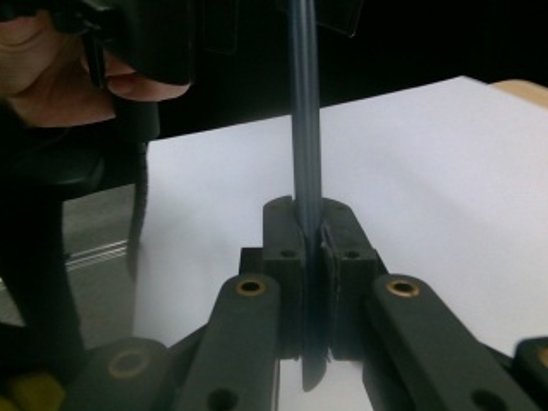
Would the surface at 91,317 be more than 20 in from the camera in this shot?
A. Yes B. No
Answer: A. Yes
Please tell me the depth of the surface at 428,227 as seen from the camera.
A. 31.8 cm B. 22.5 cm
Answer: A. 31.8 cm
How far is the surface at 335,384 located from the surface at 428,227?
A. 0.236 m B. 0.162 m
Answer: B. 0.162 m
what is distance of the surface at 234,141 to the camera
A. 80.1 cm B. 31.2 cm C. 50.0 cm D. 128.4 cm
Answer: C. 50.0 cm
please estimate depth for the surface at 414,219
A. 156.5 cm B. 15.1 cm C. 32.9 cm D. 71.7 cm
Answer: C. 32.9 cm
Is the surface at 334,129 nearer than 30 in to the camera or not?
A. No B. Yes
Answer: B. Yes
